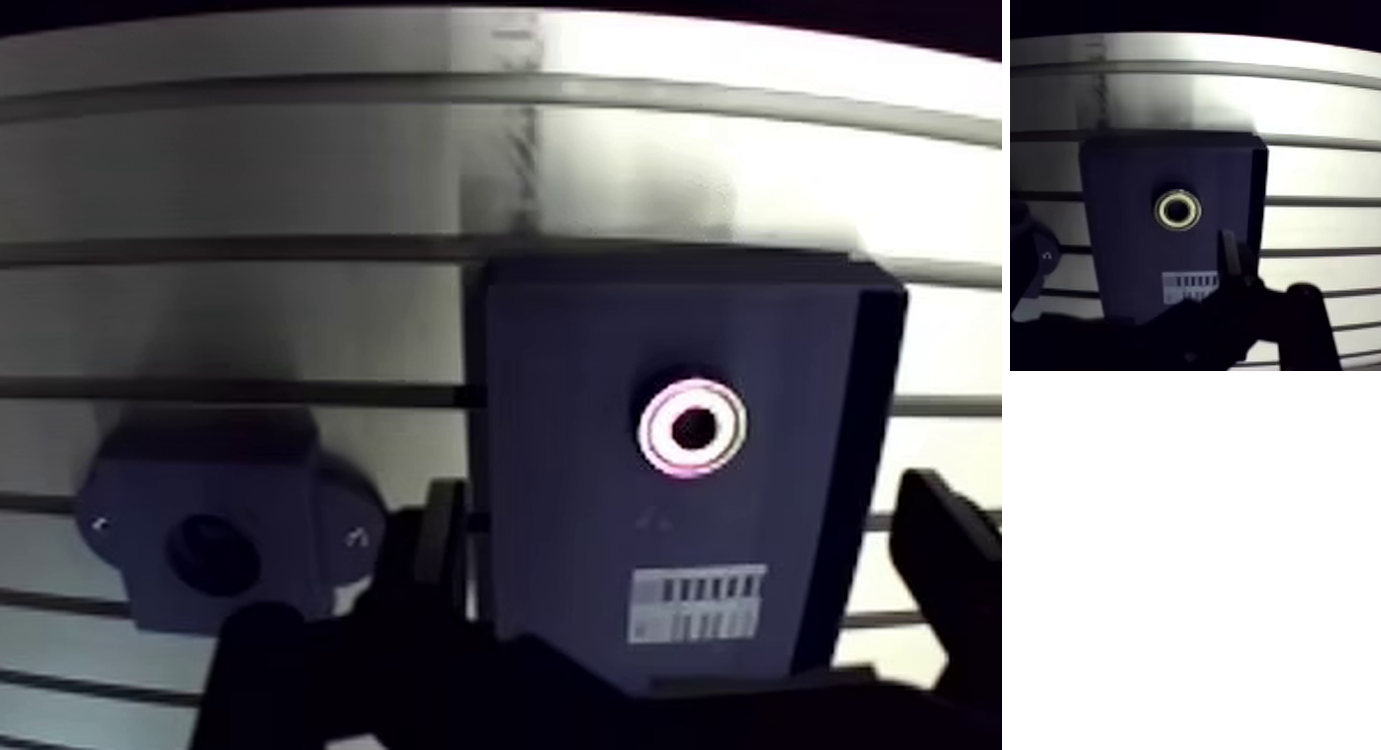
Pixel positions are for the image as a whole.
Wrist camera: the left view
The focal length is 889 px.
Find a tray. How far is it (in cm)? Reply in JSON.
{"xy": [561, 415], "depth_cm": 28.6}
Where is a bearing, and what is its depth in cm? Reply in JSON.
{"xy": [692, 427], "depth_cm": 28.5}
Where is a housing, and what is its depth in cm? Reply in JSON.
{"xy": [214, 542], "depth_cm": 29.0}
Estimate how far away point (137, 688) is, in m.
0.352
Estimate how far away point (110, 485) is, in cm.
27.2
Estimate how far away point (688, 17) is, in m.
0.237
